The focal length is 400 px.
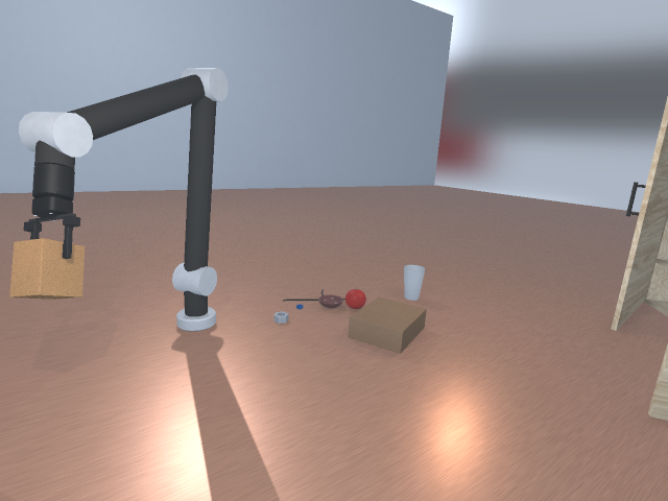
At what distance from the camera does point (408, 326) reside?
1069 millimetres

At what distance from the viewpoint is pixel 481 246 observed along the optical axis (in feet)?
7.615

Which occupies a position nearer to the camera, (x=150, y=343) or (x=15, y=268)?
(x=15, y=268)

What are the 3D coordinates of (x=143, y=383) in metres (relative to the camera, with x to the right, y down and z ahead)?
(-0.411, 0.287, 0.864)

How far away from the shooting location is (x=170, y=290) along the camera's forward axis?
140.0 centimetres

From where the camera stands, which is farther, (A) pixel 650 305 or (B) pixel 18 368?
(A) pixel 650 305

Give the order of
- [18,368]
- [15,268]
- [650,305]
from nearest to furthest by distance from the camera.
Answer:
[15,268] → [18,368] → [650,305]

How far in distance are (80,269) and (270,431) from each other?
18.40 inches

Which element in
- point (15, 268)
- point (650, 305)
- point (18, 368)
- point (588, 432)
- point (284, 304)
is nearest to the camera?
point (15, 268)

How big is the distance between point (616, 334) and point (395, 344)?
735 mm

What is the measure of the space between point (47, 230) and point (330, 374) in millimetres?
2021

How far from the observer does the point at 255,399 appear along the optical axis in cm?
83.1

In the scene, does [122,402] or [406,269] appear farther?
[406,269]

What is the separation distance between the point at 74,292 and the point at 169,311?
51.0 cm

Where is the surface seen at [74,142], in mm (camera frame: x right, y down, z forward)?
(-491, -205, 757)

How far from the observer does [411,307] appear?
1199 mm

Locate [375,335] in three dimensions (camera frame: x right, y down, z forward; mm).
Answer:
(111, 229, 1077)

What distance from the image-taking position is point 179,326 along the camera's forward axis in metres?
1.118

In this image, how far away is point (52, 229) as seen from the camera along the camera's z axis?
2.203 m

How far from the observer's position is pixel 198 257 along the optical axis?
1.089m

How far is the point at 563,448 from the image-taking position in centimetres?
73.6

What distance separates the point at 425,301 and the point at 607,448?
2.408 ft

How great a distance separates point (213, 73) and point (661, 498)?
1241 millimetres
